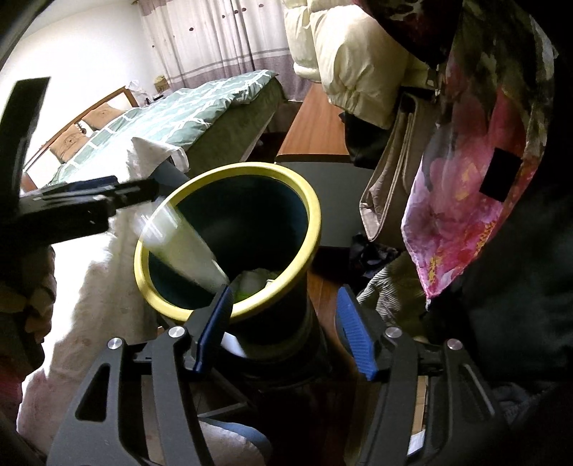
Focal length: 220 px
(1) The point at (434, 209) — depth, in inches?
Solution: about 5.4in
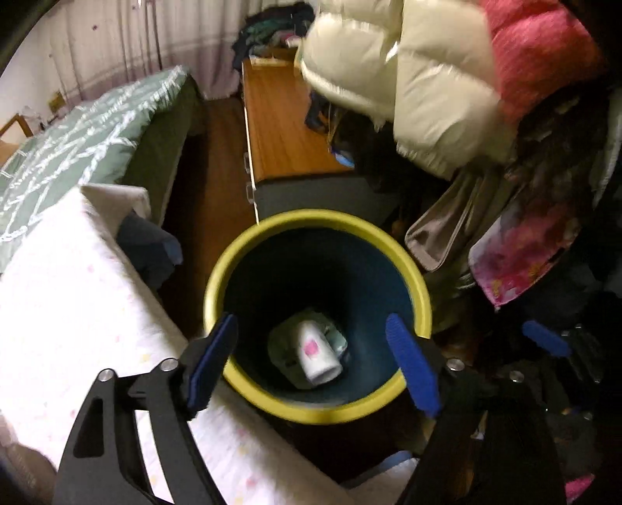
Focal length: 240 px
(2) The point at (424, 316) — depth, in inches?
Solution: about 9.0in
